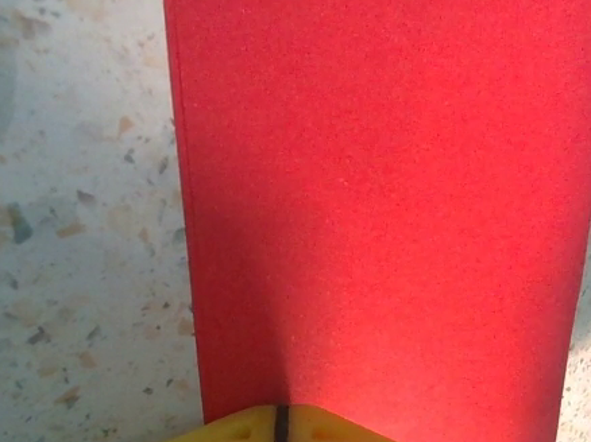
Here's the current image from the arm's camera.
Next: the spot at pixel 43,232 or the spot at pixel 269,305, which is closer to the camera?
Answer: The spot at pixel 43,232
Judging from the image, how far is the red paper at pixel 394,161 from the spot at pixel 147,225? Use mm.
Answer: 45 mm
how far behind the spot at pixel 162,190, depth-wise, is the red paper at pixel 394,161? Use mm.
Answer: 24 mm
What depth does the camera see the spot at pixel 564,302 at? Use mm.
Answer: 150 mm
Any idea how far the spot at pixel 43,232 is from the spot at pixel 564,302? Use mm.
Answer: 141 mm
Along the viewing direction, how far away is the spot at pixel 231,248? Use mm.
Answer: 76 mm
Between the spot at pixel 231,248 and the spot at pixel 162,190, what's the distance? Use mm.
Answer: 14 mm
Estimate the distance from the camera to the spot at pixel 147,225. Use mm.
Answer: 68 mm
